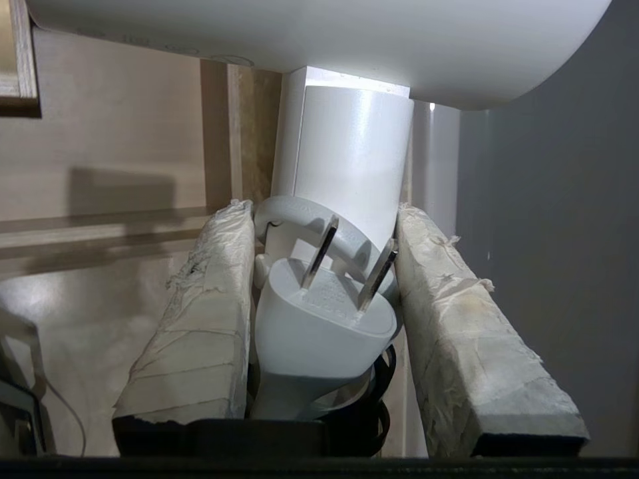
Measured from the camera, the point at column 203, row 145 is 721 mm away.
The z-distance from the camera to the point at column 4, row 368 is 751 mm.
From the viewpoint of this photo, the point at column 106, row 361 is 916 mm away.
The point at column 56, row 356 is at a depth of 856 mm.
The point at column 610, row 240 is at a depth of 943 mm.
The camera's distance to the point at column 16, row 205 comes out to 582 mm.
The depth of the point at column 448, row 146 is 576 mm.
